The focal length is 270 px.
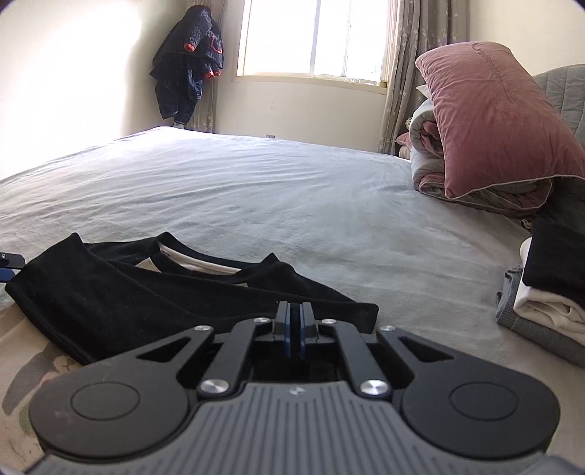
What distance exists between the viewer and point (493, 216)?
0.599 m

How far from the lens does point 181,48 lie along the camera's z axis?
5.588 feet

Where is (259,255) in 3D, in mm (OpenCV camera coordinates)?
(-45, 17, 342)

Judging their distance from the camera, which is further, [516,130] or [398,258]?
[516,130]

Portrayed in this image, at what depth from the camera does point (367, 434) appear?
4.1 centimetres

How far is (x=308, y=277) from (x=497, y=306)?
25.0cm

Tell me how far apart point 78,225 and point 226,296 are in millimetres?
336

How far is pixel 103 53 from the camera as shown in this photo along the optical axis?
1.273 metres

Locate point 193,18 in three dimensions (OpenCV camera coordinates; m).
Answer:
(-0.894, -1.965, 1.653)

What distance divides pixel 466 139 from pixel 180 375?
66.8 cm

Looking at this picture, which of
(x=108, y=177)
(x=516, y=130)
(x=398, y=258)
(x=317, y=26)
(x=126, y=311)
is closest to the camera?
(x=126, y=311)

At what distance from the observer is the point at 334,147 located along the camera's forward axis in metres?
1.263

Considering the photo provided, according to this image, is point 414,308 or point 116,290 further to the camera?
point 414,308

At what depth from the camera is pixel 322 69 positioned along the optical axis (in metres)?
2.092

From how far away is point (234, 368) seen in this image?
0.064 meters

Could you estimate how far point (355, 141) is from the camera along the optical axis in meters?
2.172

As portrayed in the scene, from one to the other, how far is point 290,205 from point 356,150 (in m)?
0.886

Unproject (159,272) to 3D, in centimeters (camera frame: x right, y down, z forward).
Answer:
(-14.5, 3.2, 26.6)

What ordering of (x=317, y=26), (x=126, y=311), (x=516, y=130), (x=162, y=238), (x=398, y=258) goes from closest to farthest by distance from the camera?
(x=126, y=311) → (x=162, y=238) → (x=398, y=258) → (x=516, y=130) → (x=317, y=26)

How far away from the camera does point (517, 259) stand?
14.79 inches

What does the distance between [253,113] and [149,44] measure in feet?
4.048

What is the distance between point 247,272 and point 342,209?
0.921 ft

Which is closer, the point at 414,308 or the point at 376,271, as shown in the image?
the point at 414,308
